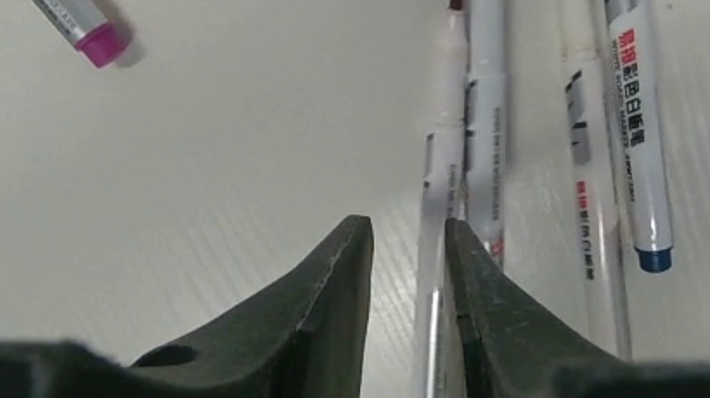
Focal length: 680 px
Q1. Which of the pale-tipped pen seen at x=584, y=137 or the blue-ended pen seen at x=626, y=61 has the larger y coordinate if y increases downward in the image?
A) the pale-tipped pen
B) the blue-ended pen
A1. A

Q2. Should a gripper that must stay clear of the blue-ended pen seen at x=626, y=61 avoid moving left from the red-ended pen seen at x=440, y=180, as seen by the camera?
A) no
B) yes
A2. A

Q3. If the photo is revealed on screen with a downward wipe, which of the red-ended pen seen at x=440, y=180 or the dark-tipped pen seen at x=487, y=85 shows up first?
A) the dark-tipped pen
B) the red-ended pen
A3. A

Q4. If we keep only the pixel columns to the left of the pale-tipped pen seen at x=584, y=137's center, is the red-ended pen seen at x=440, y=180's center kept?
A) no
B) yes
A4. B

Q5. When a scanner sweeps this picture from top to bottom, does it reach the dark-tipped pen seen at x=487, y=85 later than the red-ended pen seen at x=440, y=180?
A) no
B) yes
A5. A

